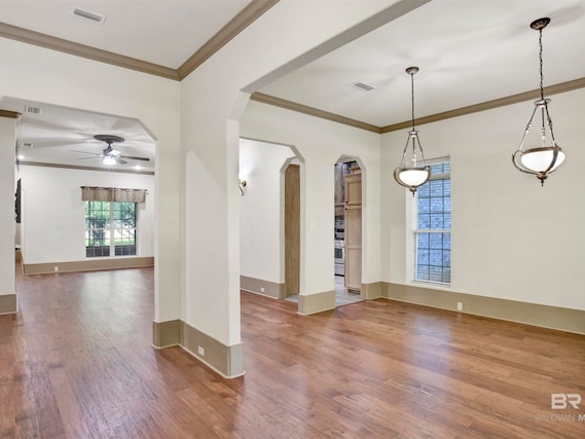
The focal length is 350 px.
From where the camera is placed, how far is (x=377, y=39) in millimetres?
3232

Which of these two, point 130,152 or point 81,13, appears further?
point 130,152

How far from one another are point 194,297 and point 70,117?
3761 mm

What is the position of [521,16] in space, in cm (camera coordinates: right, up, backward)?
(188, 166, -290)

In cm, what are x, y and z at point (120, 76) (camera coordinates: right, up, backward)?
(-174, 144, -356)

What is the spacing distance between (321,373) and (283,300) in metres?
3.05

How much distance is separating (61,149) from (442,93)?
7.78 metres

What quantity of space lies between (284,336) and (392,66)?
3306 millimetres

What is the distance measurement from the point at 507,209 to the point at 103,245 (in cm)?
1033

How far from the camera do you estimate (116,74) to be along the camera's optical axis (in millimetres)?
3535

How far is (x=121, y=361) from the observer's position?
3477 mm

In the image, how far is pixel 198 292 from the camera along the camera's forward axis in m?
3.58

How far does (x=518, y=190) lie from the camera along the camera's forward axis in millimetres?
4771

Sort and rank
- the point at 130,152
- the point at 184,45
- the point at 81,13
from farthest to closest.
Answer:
the point at 130,152 > the point at 184,45 > the point at 81,13

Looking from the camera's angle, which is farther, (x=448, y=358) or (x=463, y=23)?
(x=448, y=358)

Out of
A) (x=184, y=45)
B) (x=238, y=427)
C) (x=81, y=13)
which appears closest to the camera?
(x=238, y=427)

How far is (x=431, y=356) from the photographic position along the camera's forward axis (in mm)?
3624

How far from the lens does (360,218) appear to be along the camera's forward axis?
6873mm

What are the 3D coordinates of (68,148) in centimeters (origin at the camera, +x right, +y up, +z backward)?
(-492, 156, -771)

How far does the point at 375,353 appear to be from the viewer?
370 cm

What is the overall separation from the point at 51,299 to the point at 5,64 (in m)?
4.69

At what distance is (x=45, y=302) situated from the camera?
6.04m

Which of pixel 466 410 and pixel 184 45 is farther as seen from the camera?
pixel 184 45
